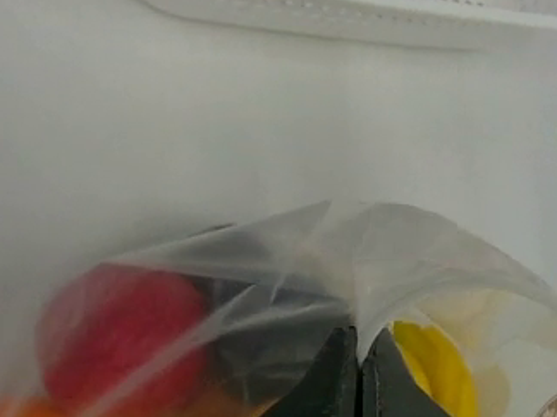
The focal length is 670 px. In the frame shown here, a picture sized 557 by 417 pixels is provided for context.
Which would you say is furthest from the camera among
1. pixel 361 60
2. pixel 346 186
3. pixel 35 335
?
pixel 361 60

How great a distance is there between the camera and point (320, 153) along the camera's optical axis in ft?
1.339

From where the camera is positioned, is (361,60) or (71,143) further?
(361,60)

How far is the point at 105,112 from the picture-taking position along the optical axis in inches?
14.13

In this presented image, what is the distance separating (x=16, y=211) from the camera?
1.078 ft

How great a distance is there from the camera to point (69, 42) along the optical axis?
1.181 ft

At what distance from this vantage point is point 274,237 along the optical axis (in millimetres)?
378

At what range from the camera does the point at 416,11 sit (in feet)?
1.163

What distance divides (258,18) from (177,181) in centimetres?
10.3

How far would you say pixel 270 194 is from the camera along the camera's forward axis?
387 millimetres

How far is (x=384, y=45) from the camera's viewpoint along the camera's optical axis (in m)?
0.450

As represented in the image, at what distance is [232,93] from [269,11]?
0.165ft

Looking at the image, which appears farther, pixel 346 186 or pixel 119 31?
pixel 346 186

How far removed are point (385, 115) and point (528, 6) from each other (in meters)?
0.154

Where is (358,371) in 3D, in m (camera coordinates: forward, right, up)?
(0.113, 0.014, -0.028)

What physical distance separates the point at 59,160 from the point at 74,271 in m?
0.055

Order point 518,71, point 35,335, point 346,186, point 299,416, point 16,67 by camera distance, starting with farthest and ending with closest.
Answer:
point 518,71 → point 346,186 → point 16,67 → point 35,335 → point 299,416

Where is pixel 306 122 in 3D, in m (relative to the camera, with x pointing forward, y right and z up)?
(0.409, 0.018, 0.051)

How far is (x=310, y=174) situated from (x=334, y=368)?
0.292 metres

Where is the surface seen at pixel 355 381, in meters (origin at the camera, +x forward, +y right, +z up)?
(0.107, 0.012, -0.028)

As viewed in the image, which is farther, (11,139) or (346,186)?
(346,186)

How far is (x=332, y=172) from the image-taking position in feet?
1.340

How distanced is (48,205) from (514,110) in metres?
0.332
